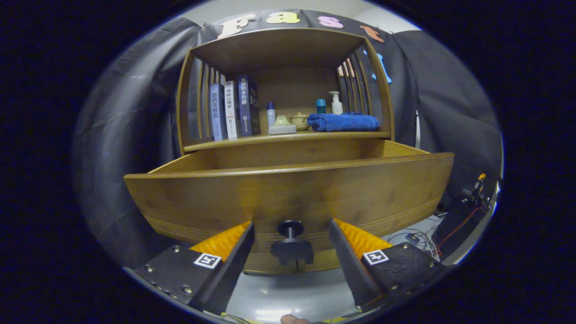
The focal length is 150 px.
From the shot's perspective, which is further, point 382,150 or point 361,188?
point 382,150

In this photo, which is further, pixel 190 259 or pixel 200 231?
pixel 200 231

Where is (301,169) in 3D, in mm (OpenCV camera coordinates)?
(9, 2, 127)

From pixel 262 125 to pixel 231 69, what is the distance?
0.358m

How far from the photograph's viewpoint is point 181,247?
64 millimetres

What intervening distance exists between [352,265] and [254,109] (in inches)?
23.70

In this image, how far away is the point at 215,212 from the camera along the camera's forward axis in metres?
0.139

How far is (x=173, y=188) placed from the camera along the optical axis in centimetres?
13.1

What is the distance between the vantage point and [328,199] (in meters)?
0.137

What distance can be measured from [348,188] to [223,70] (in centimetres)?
72.8

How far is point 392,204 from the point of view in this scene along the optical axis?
14.5 cm

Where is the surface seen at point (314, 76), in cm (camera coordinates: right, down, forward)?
(11.2, -50.1, 57.0)

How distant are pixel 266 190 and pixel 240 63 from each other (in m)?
0.641

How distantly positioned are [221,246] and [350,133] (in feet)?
1.133

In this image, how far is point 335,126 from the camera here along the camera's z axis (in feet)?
1.126

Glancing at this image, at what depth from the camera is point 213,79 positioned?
42.1cm

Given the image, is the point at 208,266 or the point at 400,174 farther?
the point at 400,174

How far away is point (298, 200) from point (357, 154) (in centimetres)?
36.0

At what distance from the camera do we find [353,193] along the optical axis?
13.6 cm

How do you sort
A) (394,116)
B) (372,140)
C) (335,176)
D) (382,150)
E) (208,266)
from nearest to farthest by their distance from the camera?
(208,266), (335,176), (382,150), (372,140), (394,116)

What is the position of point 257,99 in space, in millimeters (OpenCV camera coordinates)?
(-152, -358, 595)

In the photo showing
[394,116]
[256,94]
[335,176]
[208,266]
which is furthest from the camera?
[394,116]

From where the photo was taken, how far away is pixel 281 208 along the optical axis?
0.452ft
